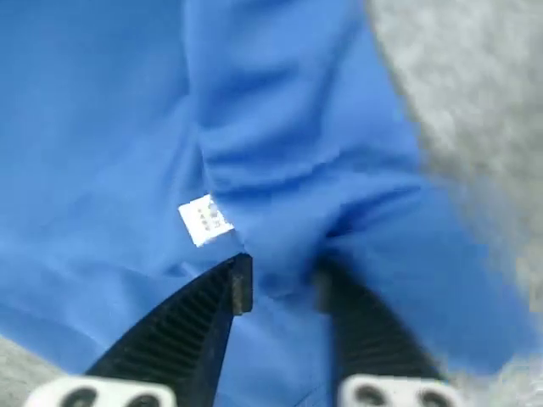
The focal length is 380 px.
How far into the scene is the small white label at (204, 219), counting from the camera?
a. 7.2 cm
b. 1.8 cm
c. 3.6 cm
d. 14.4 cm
d. 14.4 cm
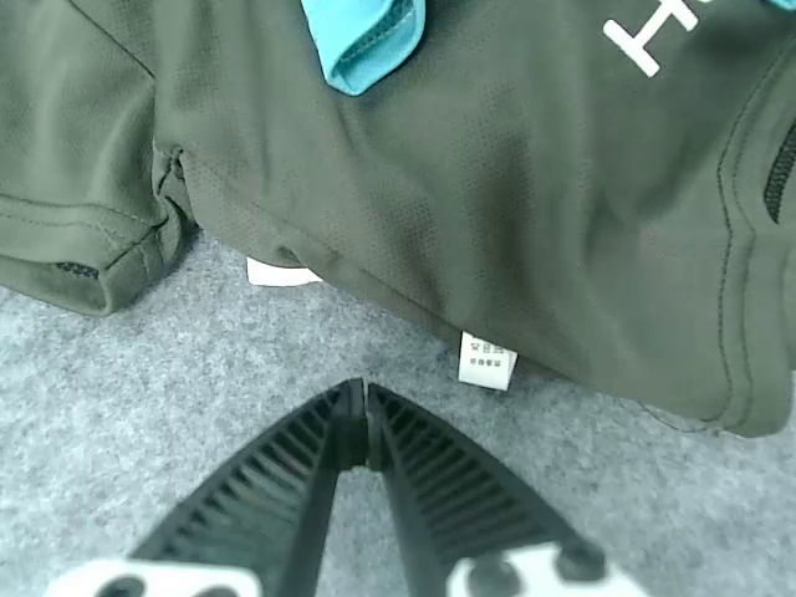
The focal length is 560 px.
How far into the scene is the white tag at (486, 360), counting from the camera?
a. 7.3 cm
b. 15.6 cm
b. 15.6 cm
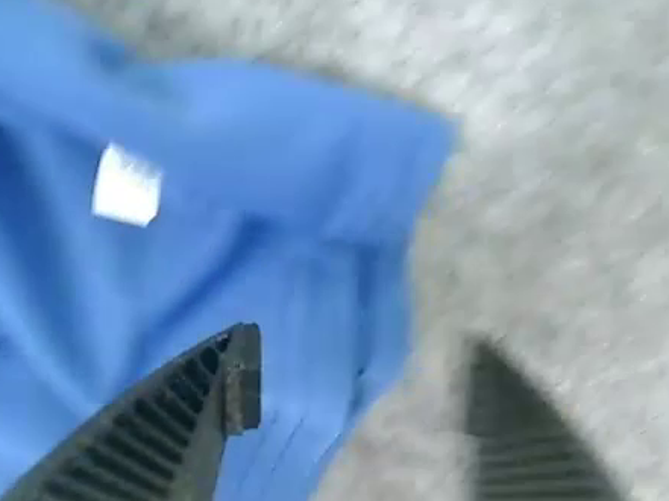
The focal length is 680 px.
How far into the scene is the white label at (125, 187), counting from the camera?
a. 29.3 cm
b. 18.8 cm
b. 18.8 cm
